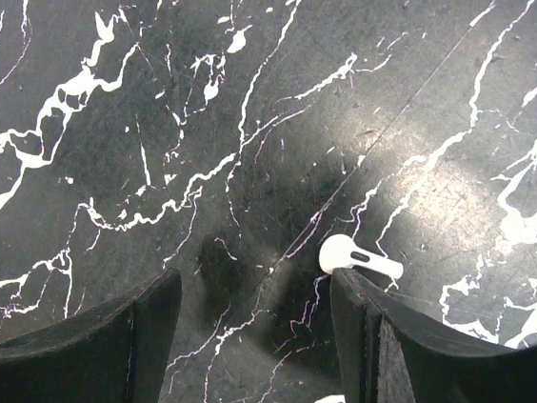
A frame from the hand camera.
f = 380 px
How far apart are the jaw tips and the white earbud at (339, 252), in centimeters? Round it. 4
